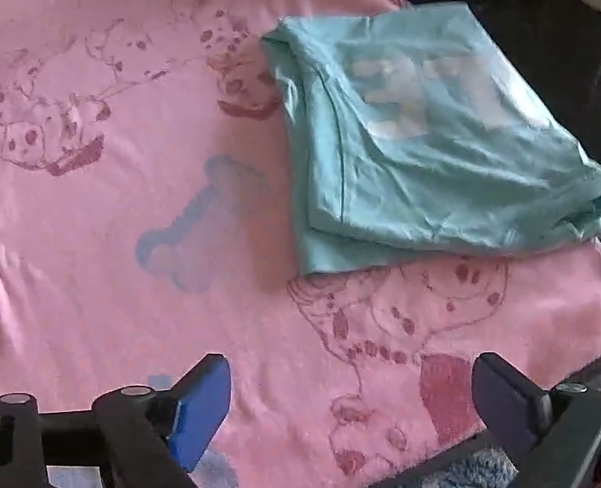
Please tell me the depth of the spot at pixel [57, 262] as seen from the camera.
Options: 36 cm | 17 cm
=> 36 cm
Any idea how far the spot at pixel [536, 407] is from the pink cartoon-print towel at [51, 192]?
Options: 38 cm | 81 cm | 171 cm | 364 cm
=> 38 cm
The spot at pixel [314, 216] is how far from the camera?
Options: 8 cm | 36 cm | 17 cm | 76 cm
=> 36 cm
Can you tell how far the light teal T-shirt at [425, 132] is from the camera?
Options: 21 cm | 40 cm
=> 40 cm
